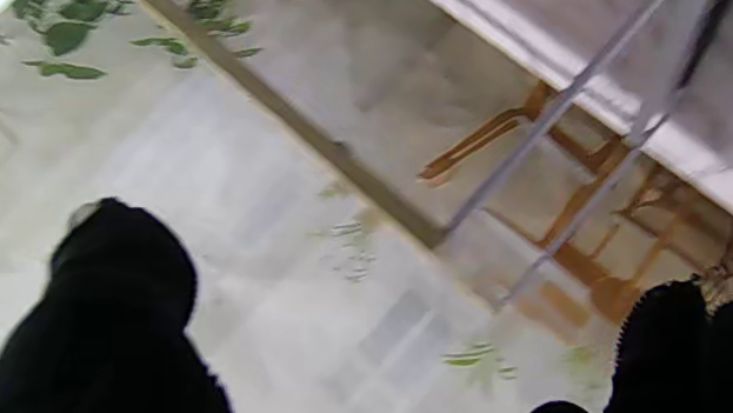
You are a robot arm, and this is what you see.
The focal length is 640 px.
Q: Checking: how far is the surface at x=400, y=327 from my camera right now?
a: 1.58 meters
b: 0.73 meters
c: 3.42 meters
d: 7.43 meters
A: b
Q: Say the depth of the surface at x=726, y=81.
a: 0.34 meters
b: 0.51 meters
A: a
Q: Please identify which of the surface at x=288, y=382 and the surface at x=341, y=52 is nearest the camera.
a: the surface at x=341, y=52
b: the surface at x=288, y=382
A: b
Q: Along the viewing direction, how far away is the surface at x=270, y=405?
a: 0.17 meters
b: 0.08 meters
c: 0.73 meters
d: 0.35 meters
A: c
Q: What's the camera's distance to the surface at x=352, y=231?
a: 0.78 meters
b: 0.18 meters
c: 1.60 meters
d: 0.38 meters
A: a
